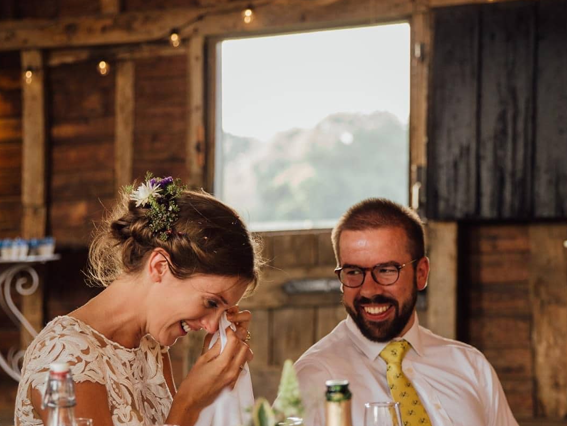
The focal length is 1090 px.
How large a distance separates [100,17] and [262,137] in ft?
4.50

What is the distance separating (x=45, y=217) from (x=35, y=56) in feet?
3.66

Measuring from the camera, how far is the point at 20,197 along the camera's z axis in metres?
7.85

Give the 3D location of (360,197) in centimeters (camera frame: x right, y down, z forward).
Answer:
(49, -10, 691)

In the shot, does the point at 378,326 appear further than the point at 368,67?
No

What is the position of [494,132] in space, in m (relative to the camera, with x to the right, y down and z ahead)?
(1.23, -0.47, 6.36)

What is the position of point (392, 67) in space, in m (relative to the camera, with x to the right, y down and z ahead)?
(0.68, -0.91, 6.83)

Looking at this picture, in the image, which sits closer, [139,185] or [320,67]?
[139,185]

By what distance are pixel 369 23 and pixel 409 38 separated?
29 cm

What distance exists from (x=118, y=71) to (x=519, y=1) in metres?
2.77

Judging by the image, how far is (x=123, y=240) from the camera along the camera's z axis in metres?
2.50

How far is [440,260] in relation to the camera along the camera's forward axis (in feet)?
21.3

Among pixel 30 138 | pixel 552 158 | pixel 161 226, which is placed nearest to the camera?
pixel 161 226

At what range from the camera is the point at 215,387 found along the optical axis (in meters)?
2.29

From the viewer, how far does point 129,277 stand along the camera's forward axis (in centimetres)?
247

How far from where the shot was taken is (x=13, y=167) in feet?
25.9

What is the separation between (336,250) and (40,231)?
201 inches

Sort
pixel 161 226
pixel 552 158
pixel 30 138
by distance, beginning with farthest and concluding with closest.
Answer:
pixel 30 138, pixel 552 158, pixel 161 226

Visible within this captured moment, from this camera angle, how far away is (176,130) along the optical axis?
7374mm

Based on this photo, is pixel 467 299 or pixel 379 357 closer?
pixel 379 357

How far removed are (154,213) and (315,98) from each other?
4.77m

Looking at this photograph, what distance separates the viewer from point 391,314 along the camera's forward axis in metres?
2.78

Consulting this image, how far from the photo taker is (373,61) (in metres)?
6.91
